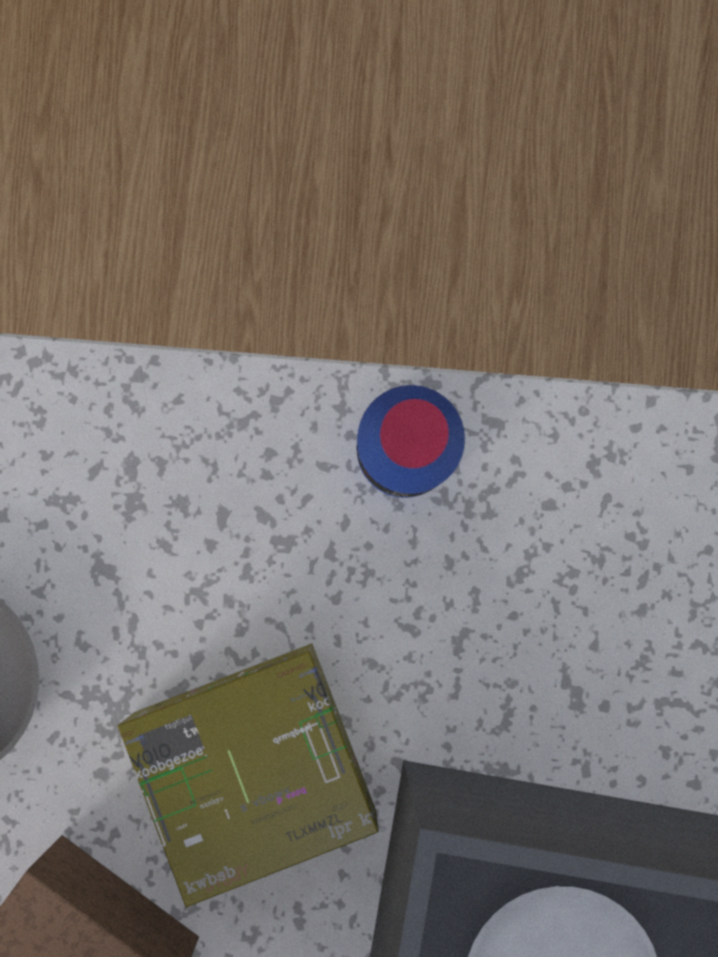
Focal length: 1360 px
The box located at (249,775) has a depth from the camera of 65.1 centimetres.
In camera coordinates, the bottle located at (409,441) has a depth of 60.3 centimetres.
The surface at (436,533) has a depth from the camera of 71.0 centimetres.
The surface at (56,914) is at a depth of 62.2 centimetres.
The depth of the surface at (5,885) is 70.0 centimetres.
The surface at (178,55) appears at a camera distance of 136.7 centimetres.
